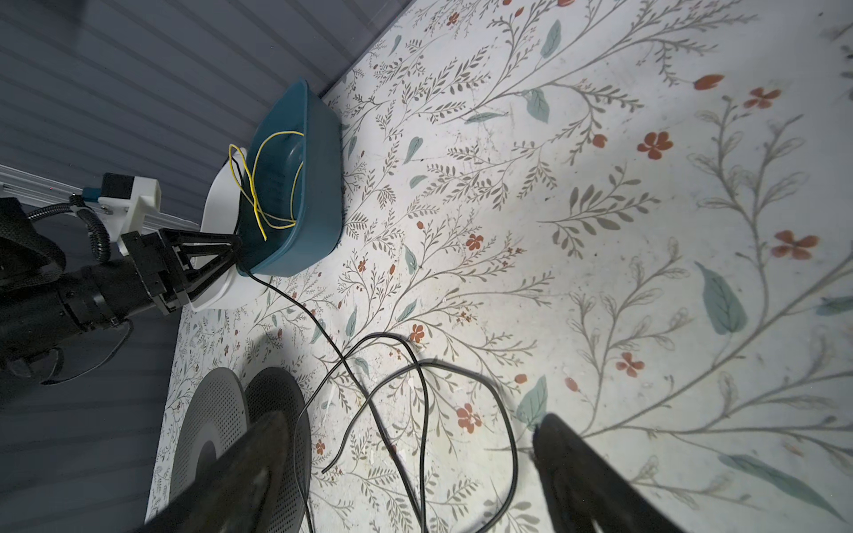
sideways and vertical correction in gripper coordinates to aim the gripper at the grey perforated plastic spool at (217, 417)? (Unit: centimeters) left 21.0, then down 20.5
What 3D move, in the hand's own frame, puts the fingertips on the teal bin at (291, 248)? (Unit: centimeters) left 12.7, then down 5.0, then forward 23.8
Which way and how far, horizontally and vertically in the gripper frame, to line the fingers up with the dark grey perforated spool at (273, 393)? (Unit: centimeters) left 17.2, then down 22.8
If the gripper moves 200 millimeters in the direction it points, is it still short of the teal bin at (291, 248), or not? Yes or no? yes
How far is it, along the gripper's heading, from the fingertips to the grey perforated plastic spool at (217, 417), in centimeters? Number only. 16.1
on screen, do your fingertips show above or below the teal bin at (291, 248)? below
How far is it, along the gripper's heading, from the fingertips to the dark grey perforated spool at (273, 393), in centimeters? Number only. 21.0
